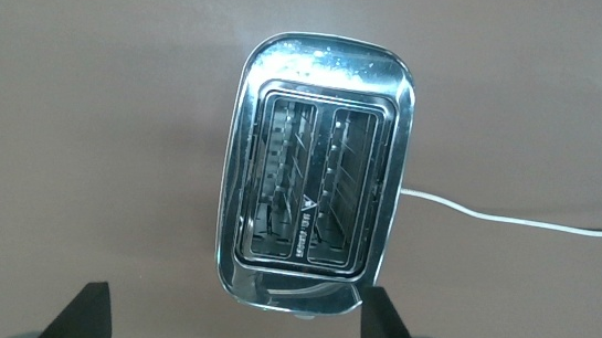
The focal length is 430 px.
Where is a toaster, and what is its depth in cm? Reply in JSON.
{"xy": [315, 172], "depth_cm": 37.1}
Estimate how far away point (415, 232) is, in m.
0.569
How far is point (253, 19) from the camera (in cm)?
52.6
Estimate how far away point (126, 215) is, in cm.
56.0
